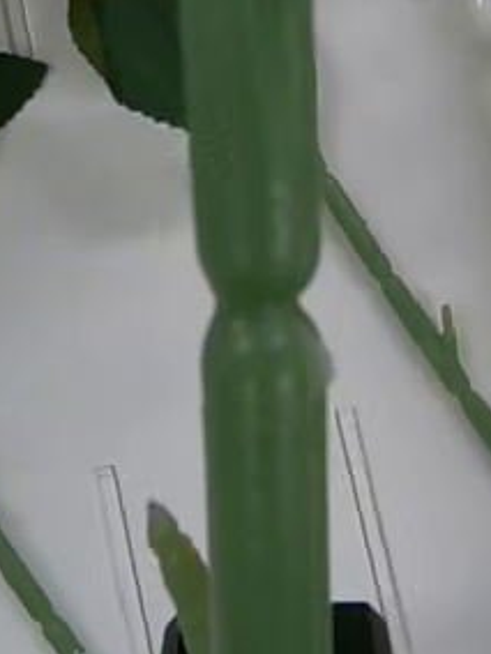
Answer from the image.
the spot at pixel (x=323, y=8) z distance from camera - 23.1cm
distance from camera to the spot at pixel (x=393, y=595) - 22.8cm
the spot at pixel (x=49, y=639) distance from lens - 22.3cm
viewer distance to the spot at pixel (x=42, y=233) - 22.4cm
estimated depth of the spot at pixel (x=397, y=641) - 22.7cm
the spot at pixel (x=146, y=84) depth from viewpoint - 20.2cm
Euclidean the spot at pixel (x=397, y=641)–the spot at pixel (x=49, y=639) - 8.1cm
